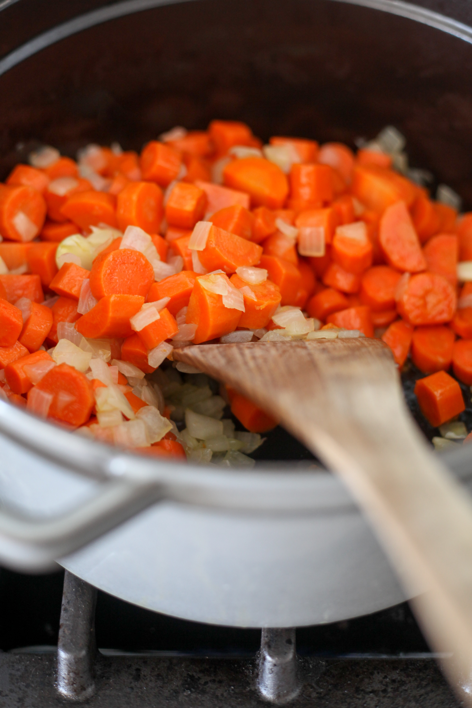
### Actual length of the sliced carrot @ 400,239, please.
About 0.028 m, I think.

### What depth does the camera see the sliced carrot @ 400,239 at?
Maybe 0.317 m.

